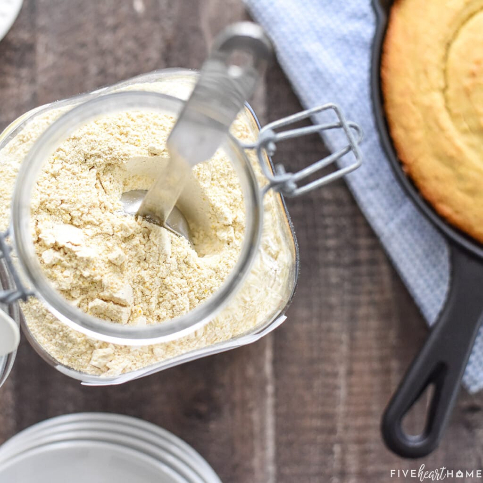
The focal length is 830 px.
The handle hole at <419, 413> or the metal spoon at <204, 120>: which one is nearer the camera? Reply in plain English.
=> Between the handle hole at <419, 413> and the metal spoon at <204, 120>, the one closer to the camera is the metal spoon.
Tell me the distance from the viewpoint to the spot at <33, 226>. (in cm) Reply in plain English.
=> From the viewpoint of this photo, the spot at <33, 226> is 34.7 centimeters away.
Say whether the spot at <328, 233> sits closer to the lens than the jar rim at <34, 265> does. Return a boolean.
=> False
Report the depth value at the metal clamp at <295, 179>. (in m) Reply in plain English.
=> The range from the camera to the metal clamp at <295, 179> is 0.345 meters.
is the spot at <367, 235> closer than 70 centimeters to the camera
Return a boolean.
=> True
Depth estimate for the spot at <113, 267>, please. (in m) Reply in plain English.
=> The distance between the lens and the spot at <113, 267> is 0.345 meters.
